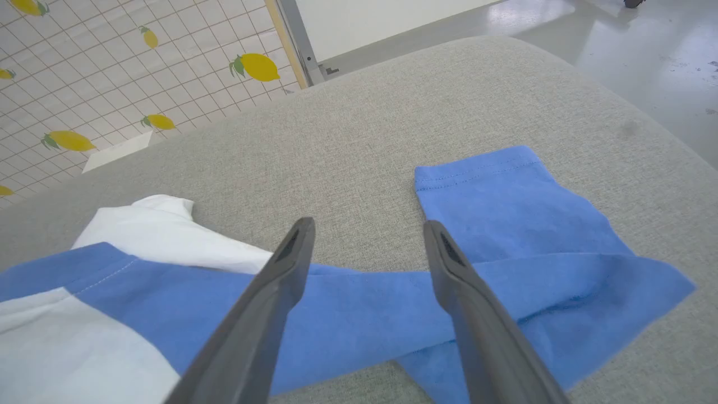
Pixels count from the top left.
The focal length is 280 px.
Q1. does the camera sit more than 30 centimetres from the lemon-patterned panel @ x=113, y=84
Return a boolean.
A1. True

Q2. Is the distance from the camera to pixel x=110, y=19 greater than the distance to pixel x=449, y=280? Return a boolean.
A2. True

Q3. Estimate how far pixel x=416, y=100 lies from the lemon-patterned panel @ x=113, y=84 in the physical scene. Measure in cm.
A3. ~83 centimetres.

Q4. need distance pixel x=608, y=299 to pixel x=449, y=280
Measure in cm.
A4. ~11 centimetres.

